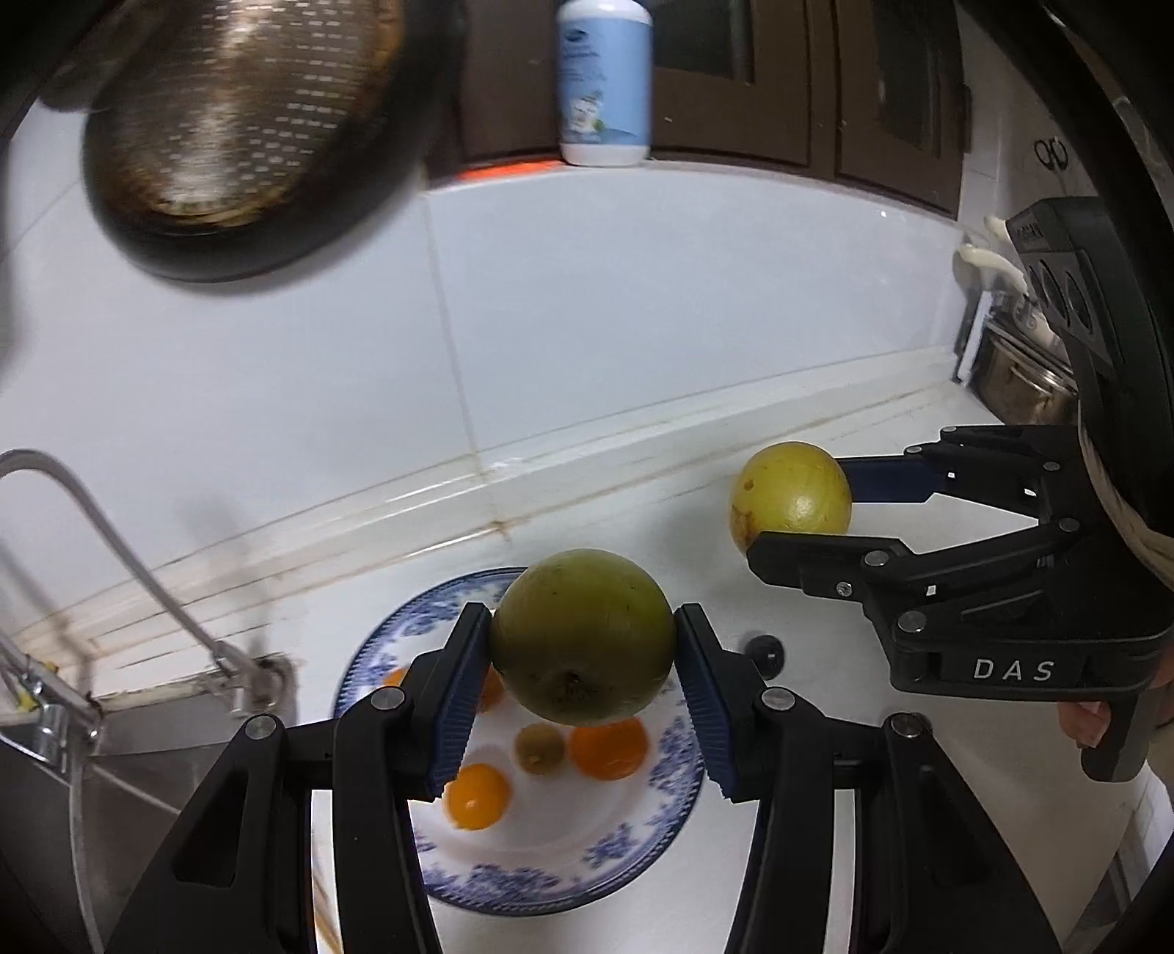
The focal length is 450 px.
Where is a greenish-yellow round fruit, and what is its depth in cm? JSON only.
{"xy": [585, 634], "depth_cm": 9.5}
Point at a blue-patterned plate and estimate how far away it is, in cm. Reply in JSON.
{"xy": [572, 839], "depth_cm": 17.6}
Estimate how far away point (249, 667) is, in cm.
23.3
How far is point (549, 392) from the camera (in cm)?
30.8
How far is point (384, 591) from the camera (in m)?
0.306
